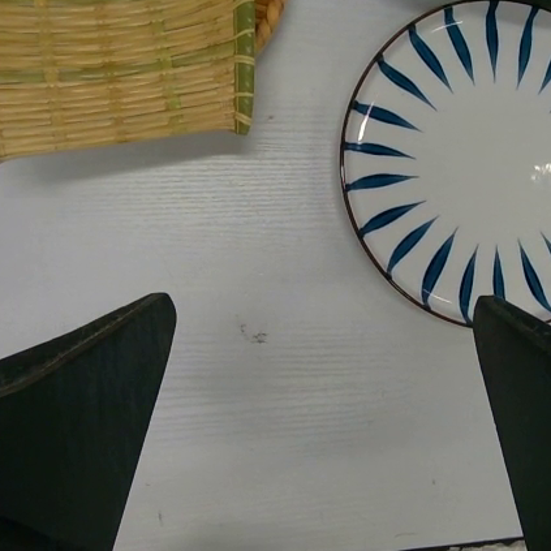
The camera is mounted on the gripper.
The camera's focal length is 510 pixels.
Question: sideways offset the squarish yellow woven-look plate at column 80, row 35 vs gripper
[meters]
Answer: 0.124 meters left

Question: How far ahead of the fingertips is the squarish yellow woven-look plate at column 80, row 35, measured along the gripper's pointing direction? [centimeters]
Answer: 15.3 centimeters

